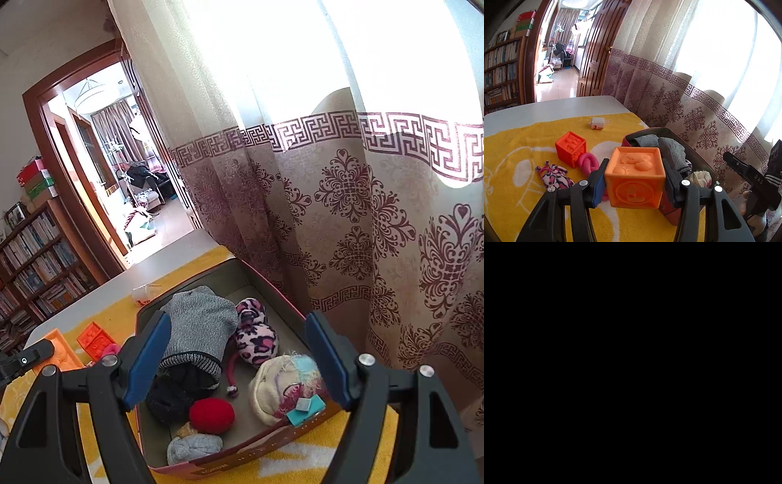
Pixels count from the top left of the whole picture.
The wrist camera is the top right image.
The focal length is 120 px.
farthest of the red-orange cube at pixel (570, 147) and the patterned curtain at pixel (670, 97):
The patterned curtain
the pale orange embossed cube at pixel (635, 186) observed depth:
8.8 centimeters
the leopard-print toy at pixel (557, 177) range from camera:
15.9 centimeters
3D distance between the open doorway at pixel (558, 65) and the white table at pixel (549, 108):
399.9 centimeters
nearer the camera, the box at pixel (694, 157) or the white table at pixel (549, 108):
The box
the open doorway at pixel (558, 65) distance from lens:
282.5 centimeters
